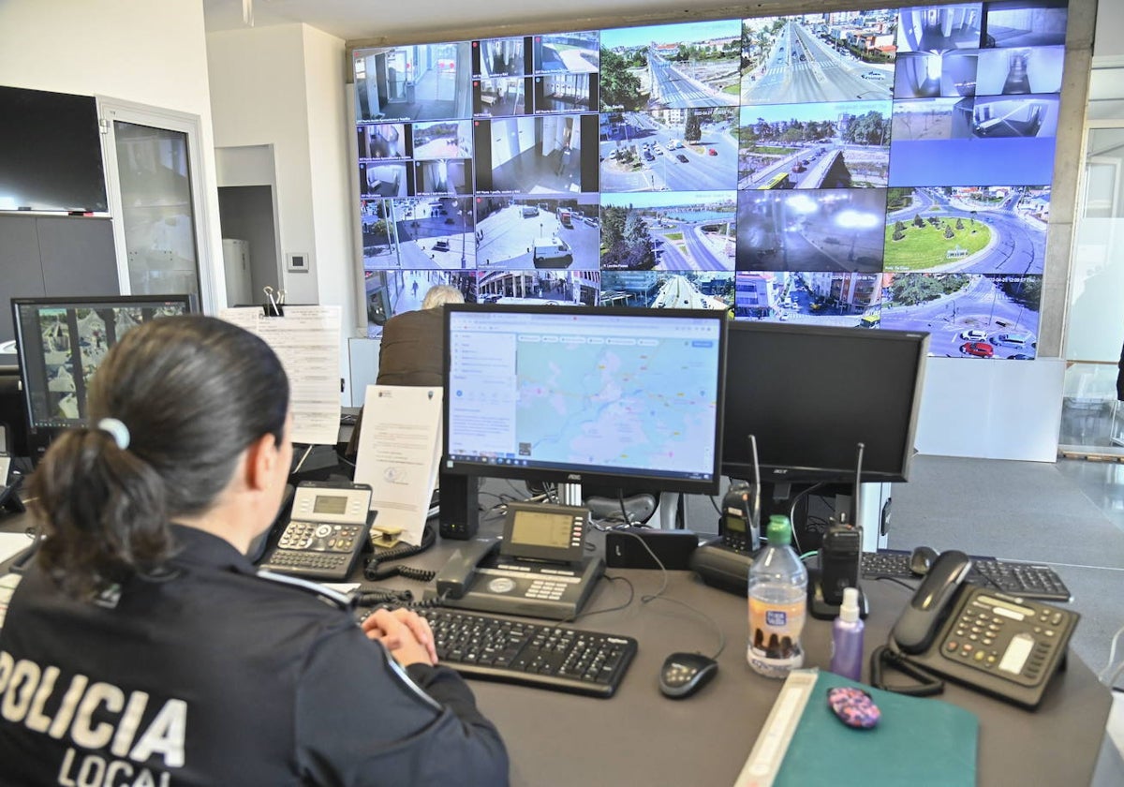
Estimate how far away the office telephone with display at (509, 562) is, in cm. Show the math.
Edges: (437, 573), (602, 573)
Physical span across the line of sight ≈ 30.2 cm
Span in pixels = 602 − 437 = 165 px
Focal length ≈ 790 px
Distance from the camera = focal length × physical span ÷ span in pixels = 790 × 30.2 ÷ 165 = 144.6 cm
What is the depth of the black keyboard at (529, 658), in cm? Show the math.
Edges: (423, 615), (638, 649)
Physical span across the line of sight ≈ 32.0 cm
Span in pixels = √((638 − 423)² + (649 − 615)²) = 218 px
Distance from the camera = focal length × physical span ÷ span in pixels = 790 × 32.0 ÷ 218 = 116.0 cm
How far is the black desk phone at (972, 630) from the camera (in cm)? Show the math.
Edges: (915, 590), (1065, 669)
Physical span across the line of sight ≈ 24.3 cm
Span in pixels = √((1065 − 915)² + (669 − 590)²) = 170 px
Distance from the camera = focal length × physical span ÷ span in pixels = 790 × 24.3 ÷ 170 = 112.9 cm
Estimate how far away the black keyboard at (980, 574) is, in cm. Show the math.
Edges: (861, 560), (1066, 585)
Physical span across the line of sight ≈ 38.1 cm
Span in pixels = √((1066 − 861)² + (585 − 560)²) = 207 px
Distance from the camera = focal length × physical span ÷ span in pixels = 790 × 38.1 ÷ 207 = 145.4 cm
